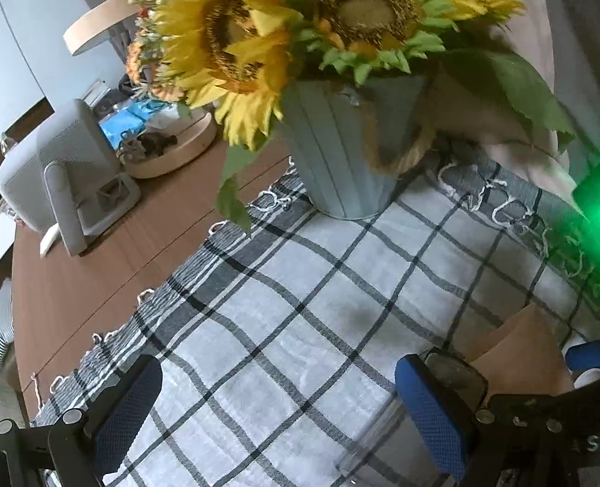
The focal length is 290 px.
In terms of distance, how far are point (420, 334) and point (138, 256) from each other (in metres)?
0.32

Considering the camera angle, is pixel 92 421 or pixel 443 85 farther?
pixel 443 85

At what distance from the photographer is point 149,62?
12.9 centimetres

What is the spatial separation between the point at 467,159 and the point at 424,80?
16.4 centimetres

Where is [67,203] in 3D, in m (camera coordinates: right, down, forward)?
(-0.287, -0.061, 0.268)

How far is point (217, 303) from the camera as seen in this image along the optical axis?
24.9 cm

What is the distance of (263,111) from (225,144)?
13.67 inches

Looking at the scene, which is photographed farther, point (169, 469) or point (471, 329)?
point (471, 329)

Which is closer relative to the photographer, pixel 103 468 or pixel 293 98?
pixel 103 468

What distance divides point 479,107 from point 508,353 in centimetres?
25.0

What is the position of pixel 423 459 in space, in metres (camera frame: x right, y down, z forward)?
(0.094, 0.151, 0.148)

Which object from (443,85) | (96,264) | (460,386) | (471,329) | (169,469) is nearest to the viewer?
(460,386)

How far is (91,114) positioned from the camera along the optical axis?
0.26 m

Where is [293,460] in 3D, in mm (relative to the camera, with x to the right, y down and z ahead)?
(-1, 152, 160)

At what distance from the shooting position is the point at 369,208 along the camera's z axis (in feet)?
0.92

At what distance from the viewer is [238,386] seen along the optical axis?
0.651 feet

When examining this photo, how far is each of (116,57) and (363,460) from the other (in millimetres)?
1215

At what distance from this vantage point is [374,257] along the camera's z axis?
0.26 metres

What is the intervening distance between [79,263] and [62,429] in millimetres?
374

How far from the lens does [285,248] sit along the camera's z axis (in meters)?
0.28

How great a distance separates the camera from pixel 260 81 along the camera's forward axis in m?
0.10

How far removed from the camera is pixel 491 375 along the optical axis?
0.13m

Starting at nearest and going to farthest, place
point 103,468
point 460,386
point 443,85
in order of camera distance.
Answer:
point 103,468
point 460,386
point 443,85
